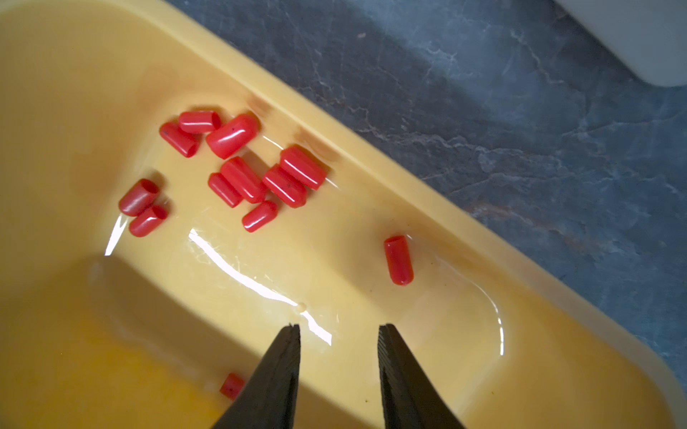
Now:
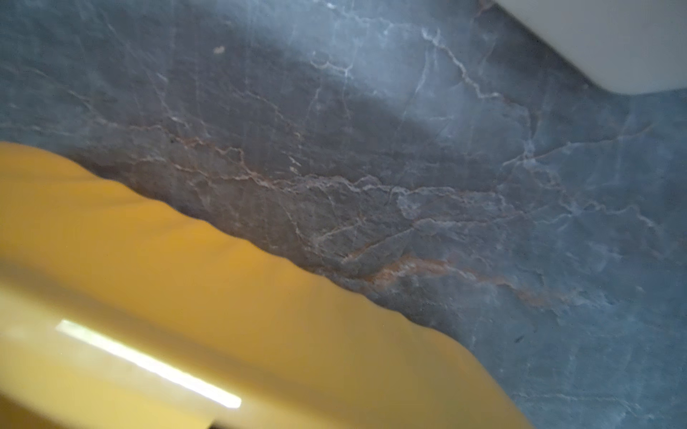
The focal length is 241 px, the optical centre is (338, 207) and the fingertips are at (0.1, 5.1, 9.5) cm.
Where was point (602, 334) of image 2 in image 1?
[629, 278]
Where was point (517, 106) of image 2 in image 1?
[576, 91]
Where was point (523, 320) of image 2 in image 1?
[567, 261]
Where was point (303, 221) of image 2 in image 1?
[405, 167]
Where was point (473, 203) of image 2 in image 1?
[536, 164]
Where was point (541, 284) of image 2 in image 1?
[584, 233]
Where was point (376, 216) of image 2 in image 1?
[461, 168]
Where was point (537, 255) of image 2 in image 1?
[583, 209]
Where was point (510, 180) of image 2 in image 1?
[566, 147]
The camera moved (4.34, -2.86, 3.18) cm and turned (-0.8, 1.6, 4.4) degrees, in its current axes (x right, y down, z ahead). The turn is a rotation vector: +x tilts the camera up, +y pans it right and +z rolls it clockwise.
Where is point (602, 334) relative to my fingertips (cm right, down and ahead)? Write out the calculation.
In image 1: (629, 278)
Lens distortion: small
With the camera's turn undone = (629, 278) rotated by (0.8, -1.6, -4.4) degrees = (616, 251)
Parallax in y = 251 − 334 = -83 px
Pixels from centre = 251 − 207 = 44 px
Depth = (focal length × move down − pixels from centre × move ahead) ÷ parallax = (241 × (-2.86) − 44 × 3.18) ÷ (-83) = (-689.26 − 139.92) ÷ (-83) = -829.18 ÷ (-83) = 10.0 cm
Right of the camera ≈ 11.0 cm
Down from the camera ≈ 4.9 cm
Offset = (right, down, depth) − fingertips = (11.0, 4.9, 10.0) − (0.1, 5.1, 9.5) = (10.9, -0.2, 0.5) cm
If I closed now, would that point be between the fingertips? no
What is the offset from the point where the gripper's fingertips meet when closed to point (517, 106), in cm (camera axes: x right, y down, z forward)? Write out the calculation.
In image 1: (576, 91)
Lens distortion: small, but non-square pixels can throw off triangulation
Estimated depth ≈ 8.7 cm
Right of the camera ≈ 6.5 cm
Down from the camera ≈ -3.4 cm
Offset = (right, down, depth) − fingertips = (6.5, -3.4, 8.7) − (0.1, 5.1, 9.5) = (6.4, -8.5, -0.8) cm
If I closed now, would that point be between the fingertips? no
